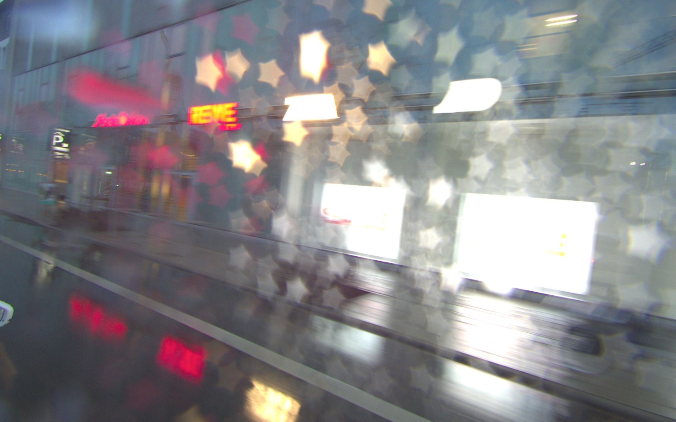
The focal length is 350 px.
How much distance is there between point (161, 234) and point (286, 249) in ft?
14.9

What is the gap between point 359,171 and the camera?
10669 millimetres

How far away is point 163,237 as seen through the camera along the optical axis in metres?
11.7

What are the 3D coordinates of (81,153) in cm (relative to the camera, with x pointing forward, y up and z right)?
(2201, 411, -1637)

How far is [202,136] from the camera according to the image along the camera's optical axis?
15.0m

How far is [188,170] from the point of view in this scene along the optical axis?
1555 cm

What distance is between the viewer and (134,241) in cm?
1031

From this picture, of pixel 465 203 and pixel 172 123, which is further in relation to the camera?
pixel 172 123

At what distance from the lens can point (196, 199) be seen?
15.1 meters

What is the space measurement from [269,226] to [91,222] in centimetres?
819

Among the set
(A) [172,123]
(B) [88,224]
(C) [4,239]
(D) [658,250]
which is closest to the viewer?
(D) [658,250]

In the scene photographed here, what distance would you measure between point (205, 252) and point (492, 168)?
8386 mm

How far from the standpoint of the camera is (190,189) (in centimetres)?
1532

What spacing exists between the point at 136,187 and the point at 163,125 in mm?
3484

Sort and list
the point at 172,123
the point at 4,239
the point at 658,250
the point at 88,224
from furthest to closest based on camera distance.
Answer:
the point at 172,123
the point at 88,224
the point at 4,239
the point at 658,250

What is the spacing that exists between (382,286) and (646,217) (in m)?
5.55

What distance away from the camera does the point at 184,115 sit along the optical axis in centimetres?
1583

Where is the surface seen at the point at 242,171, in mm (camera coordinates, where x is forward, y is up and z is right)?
(13620, 1857, -3812)

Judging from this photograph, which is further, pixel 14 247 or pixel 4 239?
pixel 4 239

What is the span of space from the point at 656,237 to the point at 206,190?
14.7m

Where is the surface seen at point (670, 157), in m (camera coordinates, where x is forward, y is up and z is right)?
(6.94, 1.22, 6.61)

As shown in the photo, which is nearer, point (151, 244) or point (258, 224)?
point (151, 244)

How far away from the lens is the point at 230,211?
13855 mm
